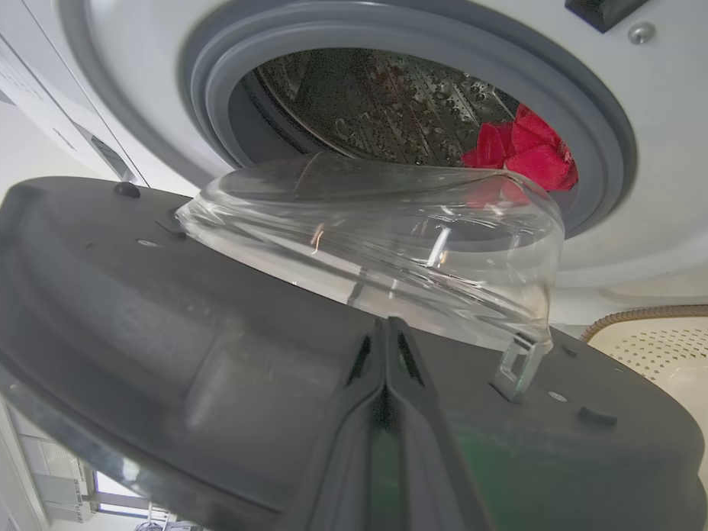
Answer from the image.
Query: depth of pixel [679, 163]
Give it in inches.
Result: Approximately 8.1 inches.
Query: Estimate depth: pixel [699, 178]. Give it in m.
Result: Approximately 0.211 meters.
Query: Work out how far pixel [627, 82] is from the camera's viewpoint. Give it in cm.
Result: Approximately 17.0 centimeters.
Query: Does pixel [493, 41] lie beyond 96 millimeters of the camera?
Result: Yes.
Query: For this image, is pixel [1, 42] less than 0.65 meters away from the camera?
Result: Yes.
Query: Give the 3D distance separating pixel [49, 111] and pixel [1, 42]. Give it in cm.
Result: Approximately 12.0 centimeters.
